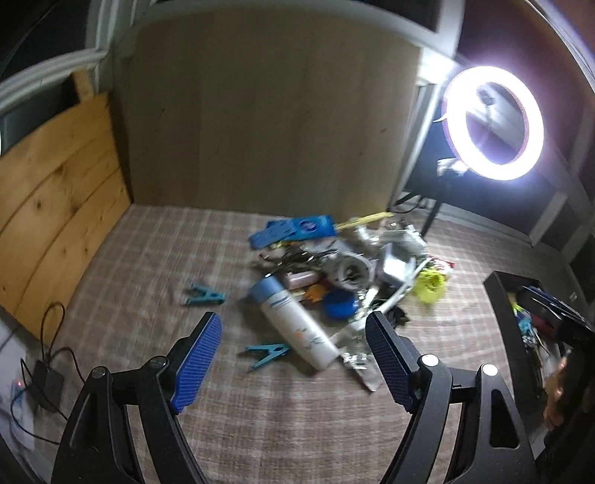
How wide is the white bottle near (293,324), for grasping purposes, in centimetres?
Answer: 4.7
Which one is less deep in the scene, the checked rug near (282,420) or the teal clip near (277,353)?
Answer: checked rug
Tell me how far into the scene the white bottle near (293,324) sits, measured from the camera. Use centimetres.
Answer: 27.5
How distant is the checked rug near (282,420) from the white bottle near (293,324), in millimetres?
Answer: 123
